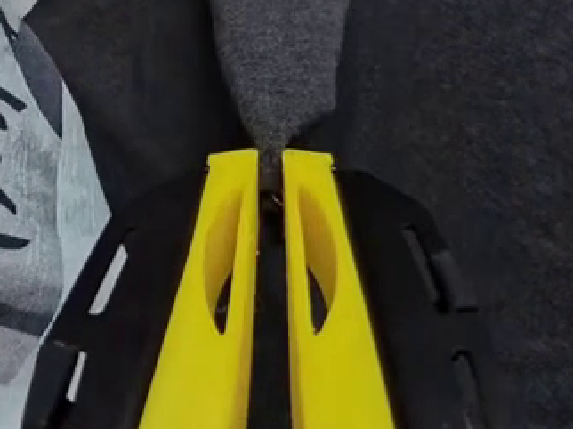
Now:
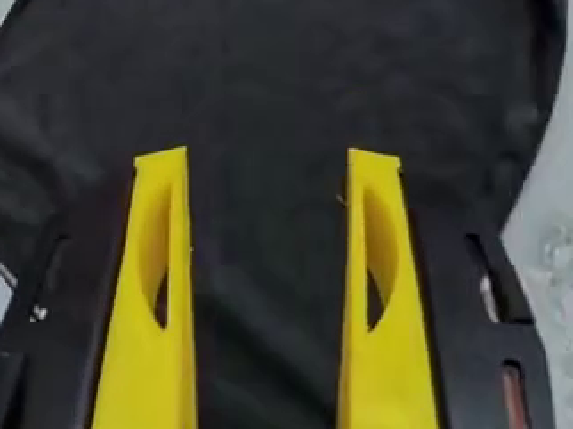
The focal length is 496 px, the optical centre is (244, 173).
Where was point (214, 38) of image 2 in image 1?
[368, 44]
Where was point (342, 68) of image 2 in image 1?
[535, 140]
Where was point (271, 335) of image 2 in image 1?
hidden
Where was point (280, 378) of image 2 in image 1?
out of view
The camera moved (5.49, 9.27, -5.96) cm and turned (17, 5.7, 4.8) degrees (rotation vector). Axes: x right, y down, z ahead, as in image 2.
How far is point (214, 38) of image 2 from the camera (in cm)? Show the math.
In image 1: (368, 44)
Lens distortion: small
Without the rotation = (368, 44) rotated by (-17, -5.7, -4.8) degrees = (309, 188)
Shift in y = 188 - 38 = 150 px
Pixels from centre = 188 - 173 = 15 px
Depth = (focal length * move down - pixels from centre * move ahead) / shift = (496 * 9.27 - 15 * (-5.96)) / 150 = (4597.92 - (-89.4)) / 150 = 4687.32 / 150 = 31.2 cm
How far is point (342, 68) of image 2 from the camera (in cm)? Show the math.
In image 1: (535, 140)
Lens distortion: too large to triangulate
Depth by eye ≈ 26.4 cm
